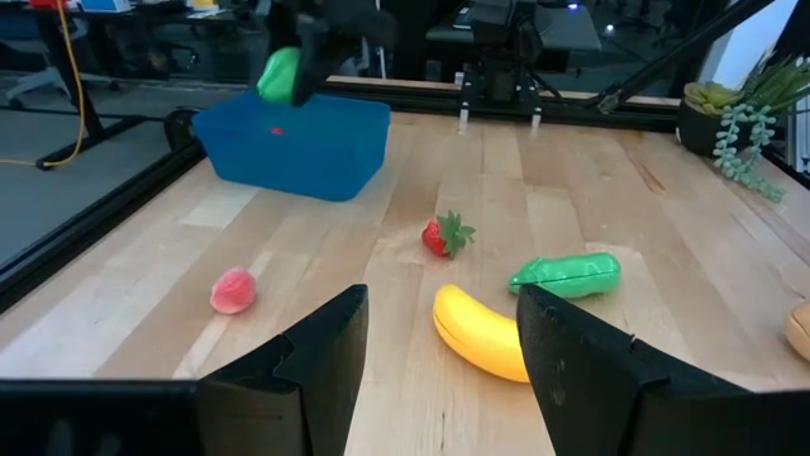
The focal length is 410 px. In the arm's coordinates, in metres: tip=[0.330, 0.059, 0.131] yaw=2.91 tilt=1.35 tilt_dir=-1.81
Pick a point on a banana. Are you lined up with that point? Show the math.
Banana: at (481, 332)
Going straight down, the gripper lands: below the picture
Gap right in the picture ≈ 0.037 m
Gap up in the picture ≈ 0.095 m
Picture right, in the arm's axes = (cos(yaw), sin(yaw)) = (cos(2.91), sin(2.91)) = (-0.973, 0.230)
Picture up, in the arm's axes = (-sin(yaw), cos(yaw)) = (-0.230, -0.973)
Move = gap right · picture right + gap up · picture up = 0.037 · (-0.973, 0.230) + 0.095 · (-0.230, -0.973) = (-0.058, -0.084) m
Goal = tip + move = (0.330, 0.059) + (-0.058, -0.084) = (0.272, -0.025) m
Length of the move = √((-0.058)² + (-0.084)²) = 0.102 m
Lined up (within 0.02 m)? 0.102 ≥ 0.02, so no
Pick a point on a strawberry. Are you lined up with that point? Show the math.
Strawberry: at (443, 237)
Going straight down, the gripper lands: below the picture
Gap right in the picture ≈ 0.022 m
Gap up in the picture ≈ 0.199 m
Picture right, in the arm's axes = (cos(yaw), sin(yaw)) = (cos(2.91), sin(2.91)) = (-0.973, 0.230)
Picture up, in the arm's axes = (-sin(yaw), cos(yaw)) = (-0.230, -0.973)
Move = gap right · picture right + gap up · picture up = 0.022 · (-0.973, 0.230) + 0.199 · (-0.230, -0.973) = (-0.067, -0.189) m
Goal = tip + move = (0.330, 0.059) + (-0.067, -0.189) = (0.263, -0.130) m
Length of the move = √((-0.067)² + (-0.189)²) = 0.201 m
Lined up (within 0.02 m)? 0.201 ≥ 0.02, so no
